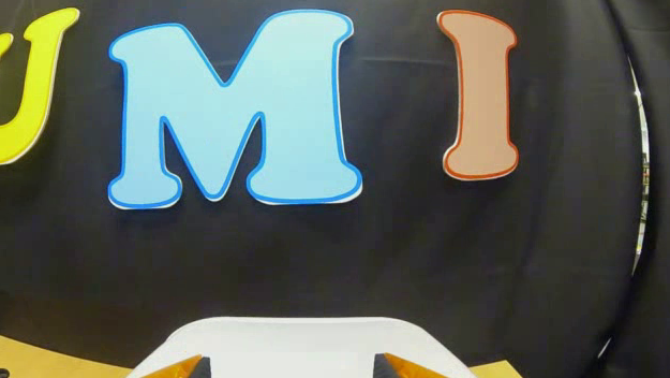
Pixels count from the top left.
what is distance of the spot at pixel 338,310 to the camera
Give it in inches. 19.1in
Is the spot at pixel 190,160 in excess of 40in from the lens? nope
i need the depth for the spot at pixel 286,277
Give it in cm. 45.6cm
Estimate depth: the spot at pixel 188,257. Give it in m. 0.430m
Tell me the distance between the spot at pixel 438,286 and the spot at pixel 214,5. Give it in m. 0.593m
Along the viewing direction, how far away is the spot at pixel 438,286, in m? 0.522m
